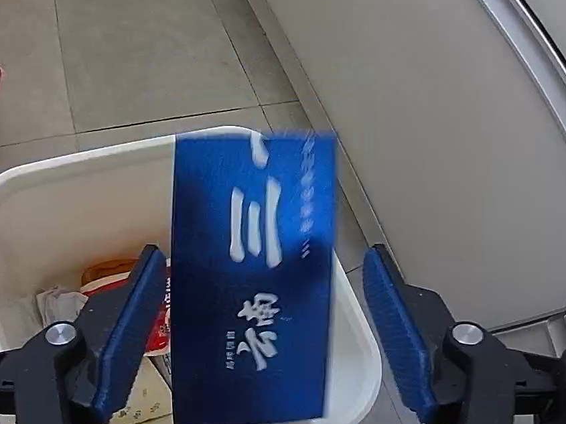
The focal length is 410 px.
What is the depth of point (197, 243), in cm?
9.6
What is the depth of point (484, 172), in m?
0.40
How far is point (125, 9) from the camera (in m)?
0.64
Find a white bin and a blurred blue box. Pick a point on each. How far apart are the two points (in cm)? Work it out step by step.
White bin: pixel (0, 197), depth ~ 20.1 cm
Blurred blue box: pixel (254, 285), depth ~ 9.7 cm
Offset in the image plane ~ 15.0 cm
Depth offset = 20.1 - 9.7 = 10.4 cm
Total distance = sqrt(offset in the image plane**2 + depth offset**2) = sqrt(15.0**2 + 10.4**2) = 18.3 cm
